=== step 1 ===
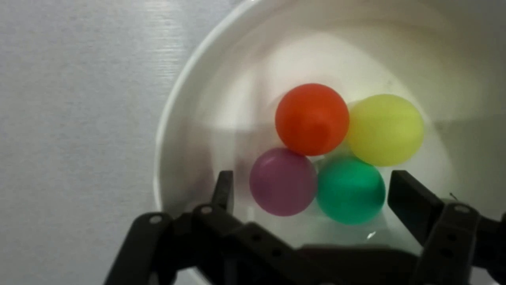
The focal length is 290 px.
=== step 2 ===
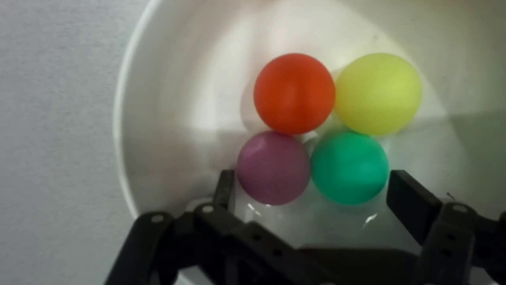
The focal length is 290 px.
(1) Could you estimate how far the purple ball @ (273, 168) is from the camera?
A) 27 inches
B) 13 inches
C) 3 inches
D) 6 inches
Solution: D
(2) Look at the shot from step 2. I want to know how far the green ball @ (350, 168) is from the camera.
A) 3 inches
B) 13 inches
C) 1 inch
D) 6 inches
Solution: D
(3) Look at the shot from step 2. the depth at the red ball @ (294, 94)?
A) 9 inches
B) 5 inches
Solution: B
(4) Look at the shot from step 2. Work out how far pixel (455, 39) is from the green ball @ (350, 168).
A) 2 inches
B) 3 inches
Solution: B
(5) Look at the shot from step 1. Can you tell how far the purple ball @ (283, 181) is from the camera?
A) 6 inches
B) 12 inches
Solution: A
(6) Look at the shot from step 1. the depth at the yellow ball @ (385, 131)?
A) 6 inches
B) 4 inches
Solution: A
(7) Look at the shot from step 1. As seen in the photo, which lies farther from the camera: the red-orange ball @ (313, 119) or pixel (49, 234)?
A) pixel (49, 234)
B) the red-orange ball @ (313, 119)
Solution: A
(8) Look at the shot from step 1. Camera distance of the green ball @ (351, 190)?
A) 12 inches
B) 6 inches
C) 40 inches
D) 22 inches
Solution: B
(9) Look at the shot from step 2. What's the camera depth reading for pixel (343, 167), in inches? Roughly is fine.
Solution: 6 inches
